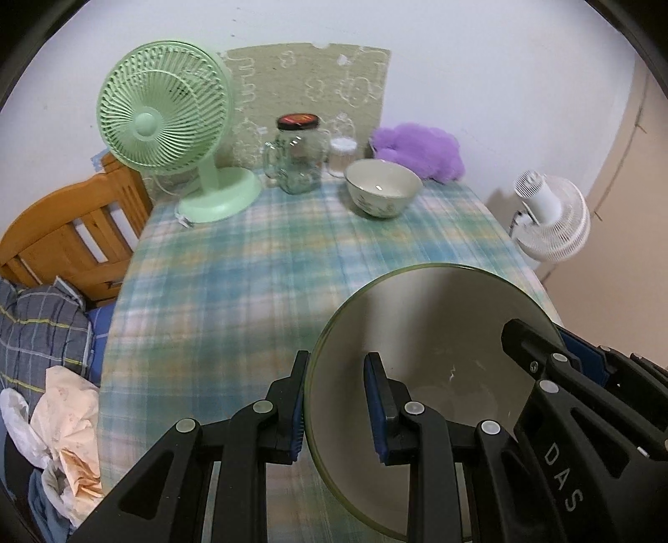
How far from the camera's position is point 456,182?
0.530 meters

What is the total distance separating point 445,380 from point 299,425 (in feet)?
0.338

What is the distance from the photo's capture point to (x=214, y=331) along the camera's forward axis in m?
0.280

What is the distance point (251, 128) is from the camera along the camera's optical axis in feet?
1.419

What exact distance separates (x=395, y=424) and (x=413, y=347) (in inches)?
2.79

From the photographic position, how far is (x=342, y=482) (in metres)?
0.076

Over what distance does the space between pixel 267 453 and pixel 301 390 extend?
3.1 centimetres

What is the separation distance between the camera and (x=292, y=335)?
0.936ft

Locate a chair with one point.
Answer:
(71, 234)

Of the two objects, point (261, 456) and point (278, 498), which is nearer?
point (261, 456)

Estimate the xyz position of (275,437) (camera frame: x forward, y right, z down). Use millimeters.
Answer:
(67, -19, 44)

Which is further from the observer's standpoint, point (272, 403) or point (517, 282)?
point (517, 282)

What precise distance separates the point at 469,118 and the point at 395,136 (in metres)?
0.235

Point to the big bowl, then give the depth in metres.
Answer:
[433, 334], 0.137 metres

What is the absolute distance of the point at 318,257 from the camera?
1.174 ft

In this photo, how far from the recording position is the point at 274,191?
45.3 cm

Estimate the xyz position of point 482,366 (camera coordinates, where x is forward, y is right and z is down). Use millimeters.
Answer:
(133, 89, 46)

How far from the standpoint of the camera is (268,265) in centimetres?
34.3

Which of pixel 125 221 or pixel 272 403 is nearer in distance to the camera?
pixel 272 403
